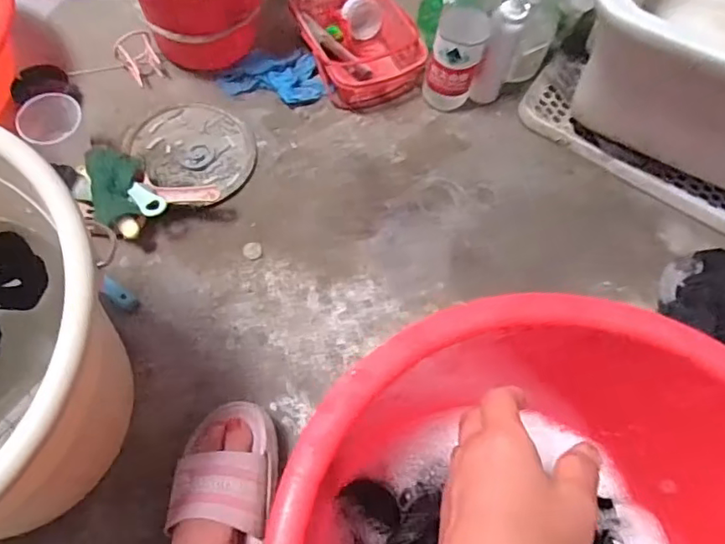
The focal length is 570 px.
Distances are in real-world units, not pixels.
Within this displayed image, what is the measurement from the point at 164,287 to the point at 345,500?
339 millimetres

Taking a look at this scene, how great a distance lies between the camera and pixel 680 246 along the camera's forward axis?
0.763m

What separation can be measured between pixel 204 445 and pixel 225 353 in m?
0.117

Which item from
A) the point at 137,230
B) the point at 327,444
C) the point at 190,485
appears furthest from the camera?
the point at 137,230

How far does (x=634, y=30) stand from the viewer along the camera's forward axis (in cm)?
63.7

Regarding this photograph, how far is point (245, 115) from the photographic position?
77.8cm

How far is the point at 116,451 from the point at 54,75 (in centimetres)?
51.2

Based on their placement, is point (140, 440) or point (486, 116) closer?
point (140, 440)

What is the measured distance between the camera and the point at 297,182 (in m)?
0.750

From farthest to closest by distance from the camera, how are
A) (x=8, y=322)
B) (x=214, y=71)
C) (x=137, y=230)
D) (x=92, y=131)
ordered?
(x=214, y=71) → (x=92, y=131) → (x=137, y=230) → (x=8, y=322)

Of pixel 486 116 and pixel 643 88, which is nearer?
pixel 643 88

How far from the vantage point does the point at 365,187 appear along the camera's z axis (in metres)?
0.757

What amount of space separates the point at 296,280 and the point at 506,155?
335 millimetres

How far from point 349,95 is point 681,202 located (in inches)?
17.62

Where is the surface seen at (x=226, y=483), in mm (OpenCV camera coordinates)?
(-126, 194, 509)

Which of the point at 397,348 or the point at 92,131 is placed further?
the point at 92,131

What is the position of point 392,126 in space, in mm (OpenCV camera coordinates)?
(38, -199, 803)

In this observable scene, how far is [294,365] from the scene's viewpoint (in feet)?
2.079

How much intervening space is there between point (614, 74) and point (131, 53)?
0.614m

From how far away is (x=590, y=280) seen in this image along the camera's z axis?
745 millimetres

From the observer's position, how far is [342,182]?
2.478 ft

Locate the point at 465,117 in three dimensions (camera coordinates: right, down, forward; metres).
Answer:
(0.137, -0.212, 0.817)

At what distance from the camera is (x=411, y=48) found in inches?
32.20
